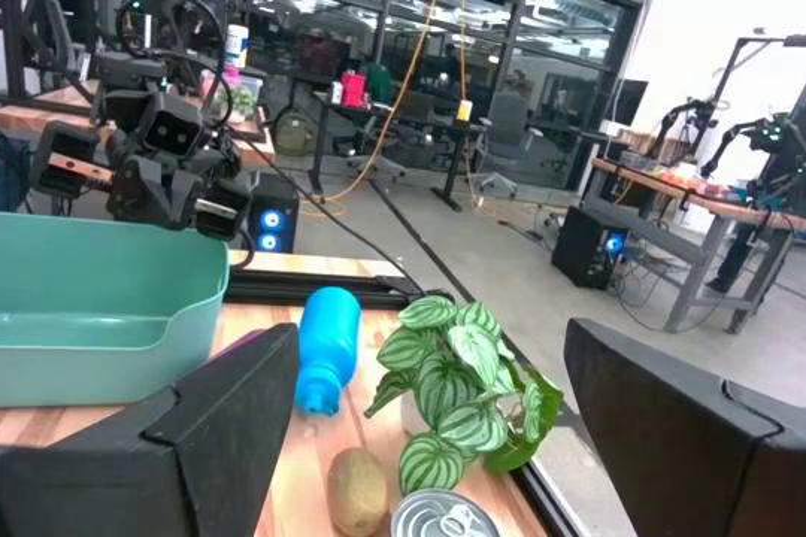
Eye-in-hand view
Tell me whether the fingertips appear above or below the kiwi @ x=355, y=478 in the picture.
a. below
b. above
b
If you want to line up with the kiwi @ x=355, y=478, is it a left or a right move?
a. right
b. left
b
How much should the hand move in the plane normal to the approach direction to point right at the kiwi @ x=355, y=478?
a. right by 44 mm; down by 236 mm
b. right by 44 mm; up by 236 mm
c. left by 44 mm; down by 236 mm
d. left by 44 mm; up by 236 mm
c
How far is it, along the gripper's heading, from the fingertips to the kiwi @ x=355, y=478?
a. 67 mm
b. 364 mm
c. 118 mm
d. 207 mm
d
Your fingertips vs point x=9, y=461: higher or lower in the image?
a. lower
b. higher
b
